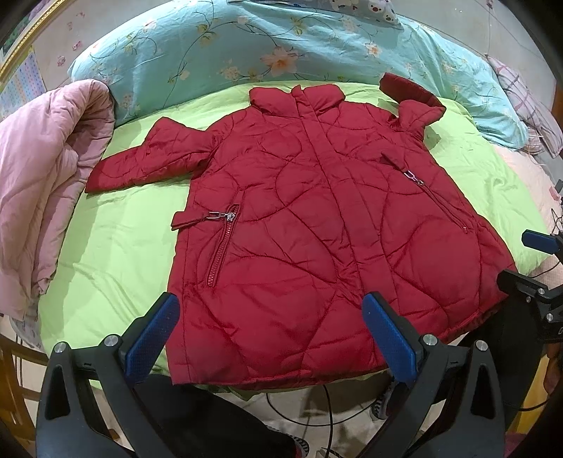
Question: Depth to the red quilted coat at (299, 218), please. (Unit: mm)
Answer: 302

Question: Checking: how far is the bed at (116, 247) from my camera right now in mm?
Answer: 333

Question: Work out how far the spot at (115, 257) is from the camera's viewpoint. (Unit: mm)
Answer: 321

